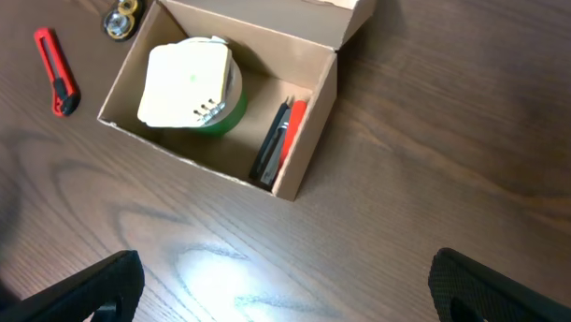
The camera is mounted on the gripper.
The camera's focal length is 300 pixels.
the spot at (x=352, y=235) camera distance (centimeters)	32.3
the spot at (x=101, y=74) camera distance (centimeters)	41.4
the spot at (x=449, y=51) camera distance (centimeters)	34.2
